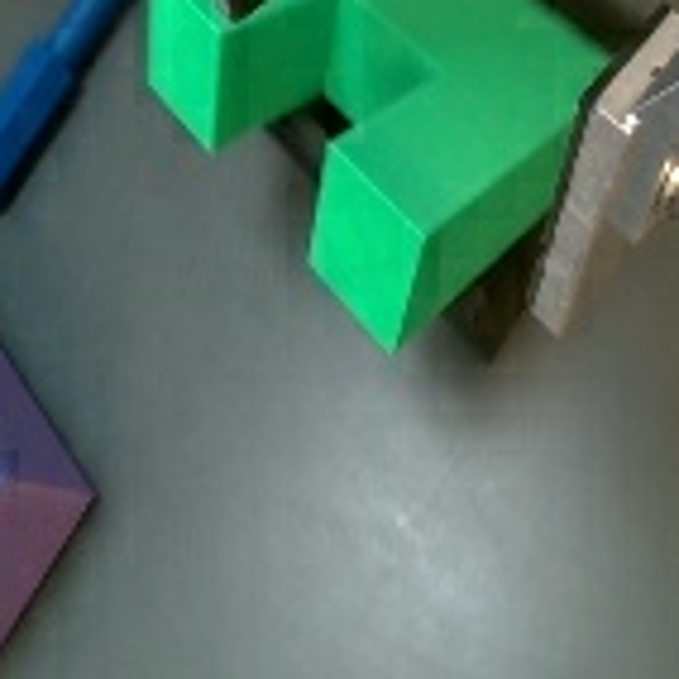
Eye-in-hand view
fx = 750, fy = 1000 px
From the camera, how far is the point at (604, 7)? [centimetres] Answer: 22.1 cm
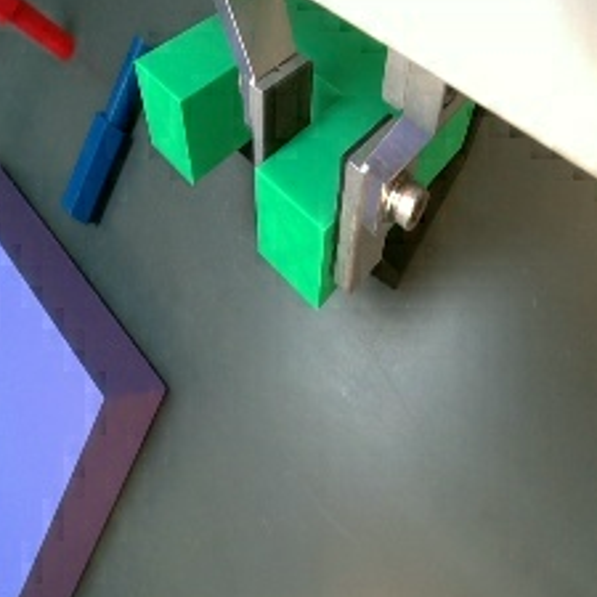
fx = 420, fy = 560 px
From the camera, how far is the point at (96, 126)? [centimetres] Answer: 27.3 cm
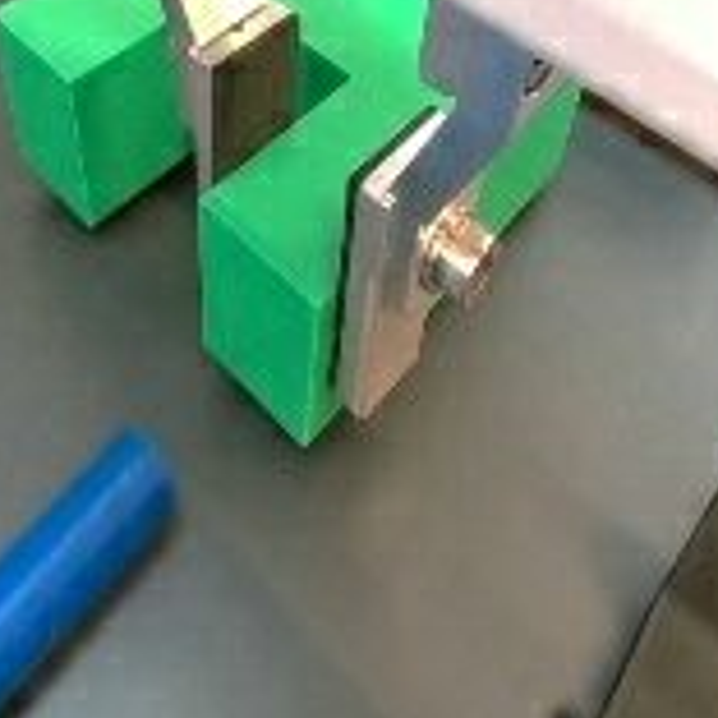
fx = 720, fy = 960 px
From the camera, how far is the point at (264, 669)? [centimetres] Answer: 12.6 cm
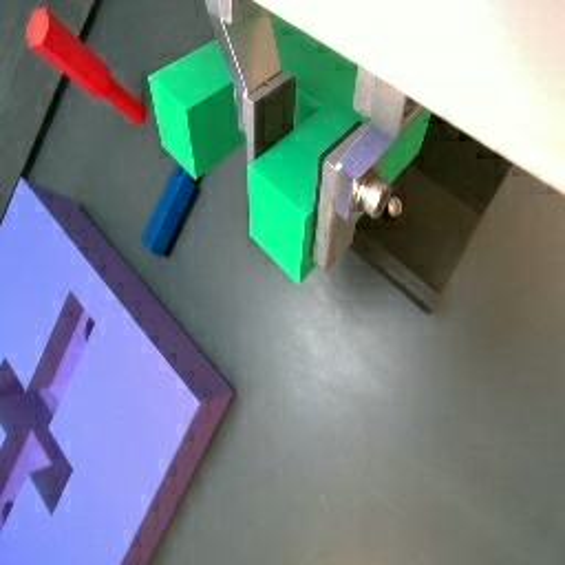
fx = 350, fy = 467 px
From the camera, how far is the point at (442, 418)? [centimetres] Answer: 22.3 cm
